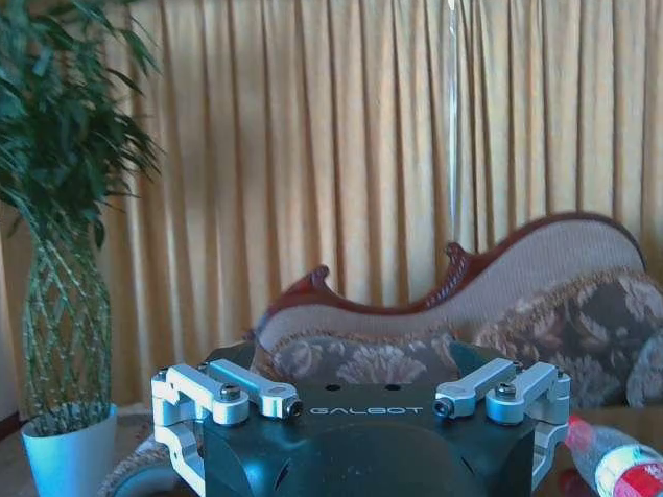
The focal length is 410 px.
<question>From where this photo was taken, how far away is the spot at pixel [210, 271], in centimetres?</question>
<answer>232 cm</answer>
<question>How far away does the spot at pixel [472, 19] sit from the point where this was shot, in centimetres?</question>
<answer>221 cm</answer>
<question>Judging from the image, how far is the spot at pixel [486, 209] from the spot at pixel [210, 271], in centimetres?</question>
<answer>158 cm</answer>
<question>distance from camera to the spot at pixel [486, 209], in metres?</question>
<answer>2.28 m</answer>
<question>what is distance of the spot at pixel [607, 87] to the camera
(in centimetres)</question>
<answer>222 cm</answer>
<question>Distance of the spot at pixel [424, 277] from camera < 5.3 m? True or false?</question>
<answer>true</answer>
